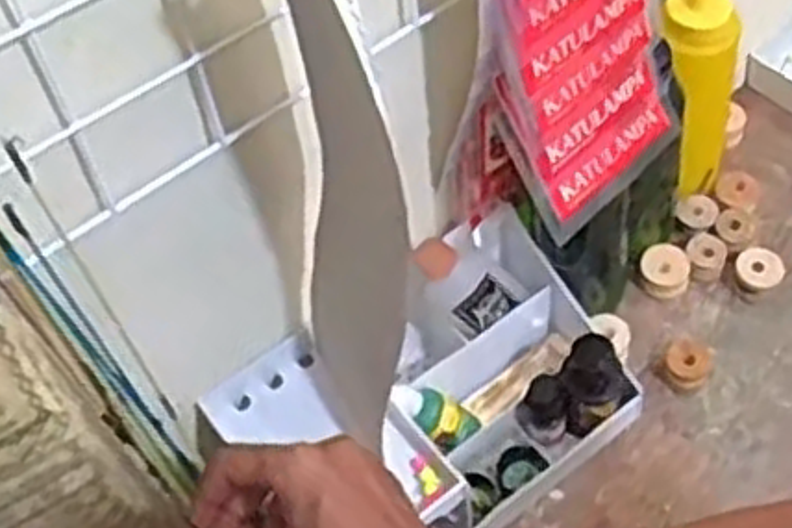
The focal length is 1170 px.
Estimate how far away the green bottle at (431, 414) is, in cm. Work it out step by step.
Endpoints: (397, 384), (465, 442)
Real size ≈ 5.5 cm
Apparent size = √((465 - 397)² + (442 - 384)²) = 89 px
Distance = focal length × real size / apparent size = 1170 × 5.5 / 89 = 72.3 cm
